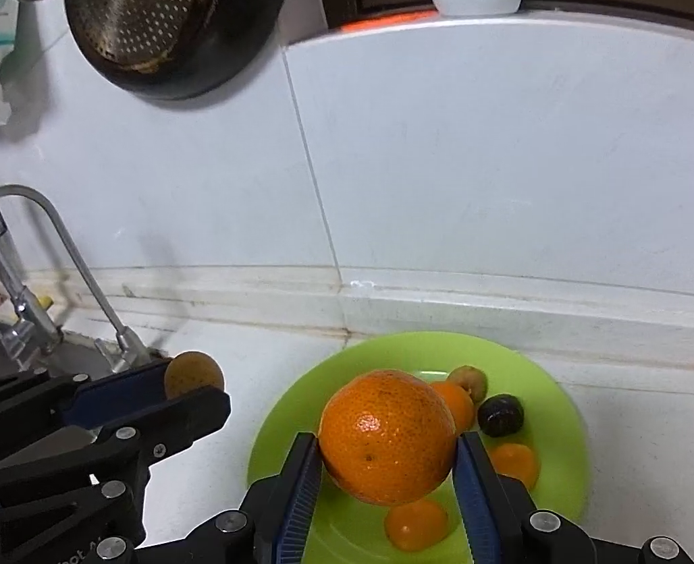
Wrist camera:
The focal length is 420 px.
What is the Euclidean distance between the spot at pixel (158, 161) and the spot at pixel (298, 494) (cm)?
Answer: 35.4 centimeters
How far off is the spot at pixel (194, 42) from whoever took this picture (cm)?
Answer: 22.9 centimeters
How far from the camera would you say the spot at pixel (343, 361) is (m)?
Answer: 0.318 meters
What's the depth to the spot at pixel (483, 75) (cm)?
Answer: 21.7 centimeters
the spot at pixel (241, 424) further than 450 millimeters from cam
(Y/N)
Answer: N
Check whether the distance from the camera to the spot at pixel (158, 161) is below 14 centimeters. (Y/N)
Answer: N
